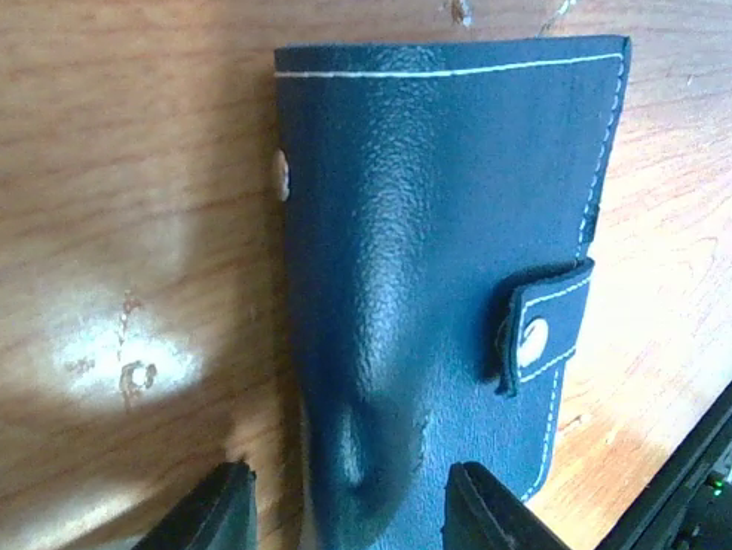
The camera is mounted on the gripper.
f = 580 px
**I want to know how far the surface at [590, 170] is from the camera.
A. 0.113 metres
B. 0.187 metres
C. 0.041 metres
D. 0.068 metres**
A.

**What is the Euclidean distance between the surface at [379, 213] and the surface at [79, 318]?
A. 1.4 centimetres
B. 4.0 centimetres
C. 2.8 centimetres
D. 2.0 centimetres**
B.

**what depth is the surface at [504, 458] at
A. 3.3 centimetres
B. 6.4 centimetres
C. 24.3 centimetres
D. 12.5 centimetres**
D.

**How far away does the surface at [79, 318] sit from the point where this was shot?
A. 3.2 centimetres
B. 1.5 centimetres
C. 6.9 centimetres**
C.

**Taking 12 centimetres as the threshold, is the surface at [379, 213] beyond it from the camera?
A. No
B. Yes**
A.

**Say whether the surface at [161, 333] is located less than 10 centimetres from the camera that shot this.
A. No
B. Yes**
B.

